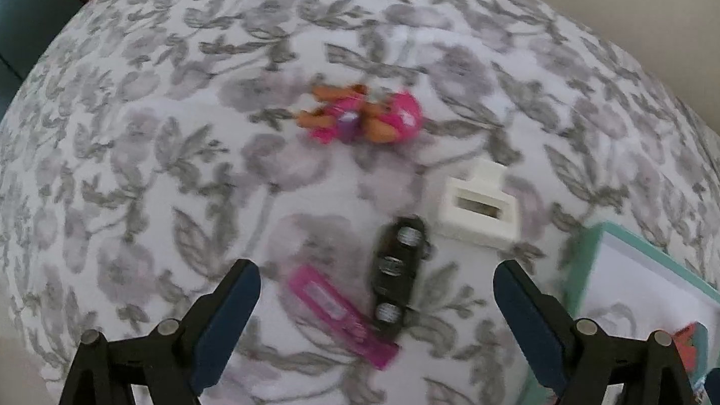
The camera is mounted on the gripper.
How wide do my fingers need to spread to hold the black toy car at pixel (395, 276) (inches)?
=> About 1.0 inches.
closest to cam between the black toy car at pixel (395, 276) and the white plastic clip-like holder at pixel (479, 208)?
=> The black toy car.
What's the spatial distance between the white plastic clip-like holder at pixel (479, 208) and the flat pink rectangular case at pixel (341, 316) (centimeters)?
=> About 10.7 centimeters.
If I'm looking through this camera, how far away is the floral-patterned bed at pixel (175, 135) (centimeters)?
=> About 22.3 centimeters.
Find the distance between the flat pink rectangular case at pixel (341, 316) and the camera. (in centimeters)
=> About 16.9 centimeters.
